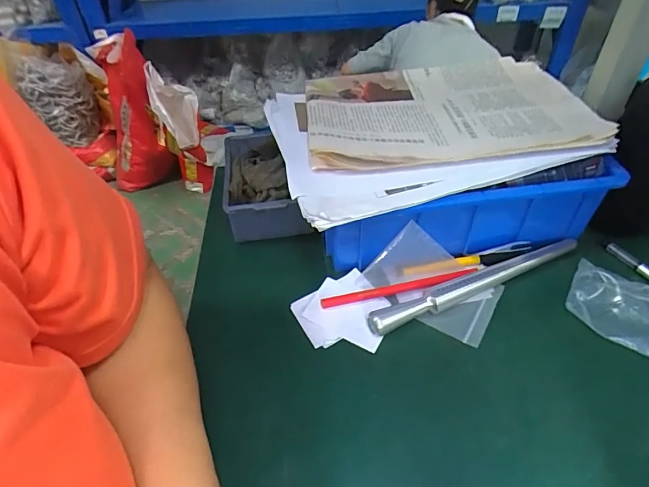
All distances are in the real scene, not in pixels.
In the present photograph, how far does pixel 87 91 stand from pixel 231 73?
0.797 metres

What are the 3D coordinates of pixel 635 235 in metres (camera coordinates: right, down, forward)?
(0.331, -0.008, 0.437)

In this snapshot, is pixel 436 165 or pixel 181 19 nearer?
pixel 436 165

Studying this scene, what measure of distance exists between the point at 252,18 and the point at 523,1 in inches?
54.36

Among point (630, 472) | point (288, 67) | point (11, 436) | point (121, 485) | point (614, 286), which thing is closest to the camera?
point (11, 436)

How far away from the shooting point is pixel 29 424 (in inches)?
5.54

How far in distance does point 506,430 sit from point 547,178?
22.4cm

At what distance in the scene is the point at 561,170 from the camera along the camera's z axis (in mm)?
379

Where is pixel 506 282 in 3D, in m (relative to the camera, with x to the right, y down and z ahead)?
(0.175, 0.037, 0.396)

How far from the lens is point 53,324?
0.617 ft

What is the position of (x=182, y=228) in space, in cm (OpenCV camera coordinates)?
(-59.2, -6.4, 171.1)

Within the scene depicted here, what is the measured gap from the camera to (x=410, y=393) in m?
0.327

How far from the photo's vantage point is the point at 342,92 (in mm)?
481

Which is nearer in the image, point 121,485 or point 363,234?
point 121,485

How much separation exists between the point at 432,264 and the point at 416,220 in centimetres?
5.8

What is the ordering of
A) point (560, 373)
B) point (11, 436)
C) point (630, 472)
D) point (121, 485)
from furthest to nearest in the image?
point (560, 373), point (630, 472), point (121, 485), point (11, 436)

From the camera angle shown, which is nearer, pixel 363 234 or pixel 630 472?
pixel 630 472

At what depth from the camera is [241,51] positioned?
8.060 feet

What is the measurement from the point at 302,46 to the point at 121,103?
928mm

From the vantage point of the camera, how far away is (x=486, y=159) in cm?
37.8

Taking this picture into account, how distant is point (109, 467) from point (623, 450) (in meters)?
0.327

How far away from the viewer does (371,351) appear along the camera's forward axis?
1.164 ft

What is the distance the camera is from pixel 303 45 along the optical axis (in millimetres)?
2109
